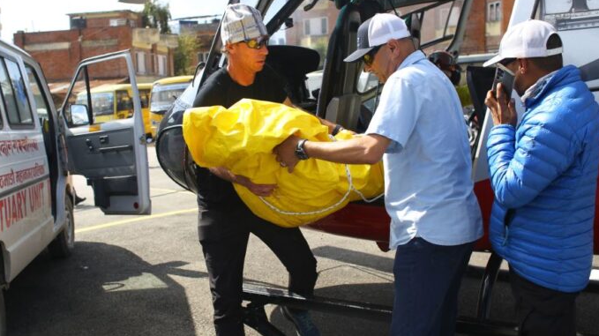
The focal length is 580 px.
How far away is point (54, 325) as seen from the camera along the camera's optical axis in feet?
14.1

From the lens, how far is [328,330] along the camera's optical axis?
4.14 m

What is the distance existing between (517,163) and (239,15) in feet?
5.42

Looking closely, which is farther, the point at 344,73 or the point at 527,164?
the point at 344,73

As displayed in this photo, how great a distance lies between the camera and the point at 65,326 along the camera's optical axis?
168 inches

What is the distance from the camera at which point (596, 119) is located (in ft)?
7.22

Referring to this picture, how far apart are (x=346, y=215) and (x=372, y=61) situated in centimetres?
142

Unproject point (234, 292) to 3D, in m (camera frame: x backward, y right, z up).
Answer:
(-3.15, -0.35, -0.67)

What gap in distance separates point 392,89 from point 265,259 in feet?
12.2

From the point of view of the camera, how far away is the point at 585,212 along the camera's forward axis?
2.23 metres

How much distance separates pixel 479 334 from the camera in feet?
9.26

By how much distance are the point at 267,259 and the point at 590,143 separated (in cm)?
394

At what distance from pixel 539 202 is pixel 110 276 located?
4184 millimetres

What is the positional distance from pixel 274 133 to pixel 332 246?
3.75 m

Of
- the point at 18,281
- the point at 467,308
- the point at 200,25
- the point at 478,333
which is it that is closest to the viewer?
the point at 478,333

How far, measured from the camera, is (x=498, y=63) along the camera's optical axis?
8.02 feet

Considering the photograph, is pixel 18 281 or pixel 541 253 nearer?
pixel 541 253

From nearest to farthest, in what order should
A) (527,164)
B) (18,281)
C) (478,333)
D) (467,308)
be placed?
(527,164) < (478,333) < (467,308) < (18,281)

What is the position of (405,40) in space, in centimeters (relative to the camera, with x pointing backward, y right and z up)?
(-244, 44, 54)

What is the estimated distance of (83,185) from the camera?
459 inches

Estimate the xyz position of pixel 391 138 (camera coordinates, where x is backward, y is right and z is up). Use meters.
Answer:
(-2.21, 0.35, 0.11)

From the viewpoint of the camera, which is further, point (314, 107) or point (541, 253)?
point (314, 107)

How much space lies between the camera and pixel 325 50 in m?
4.85
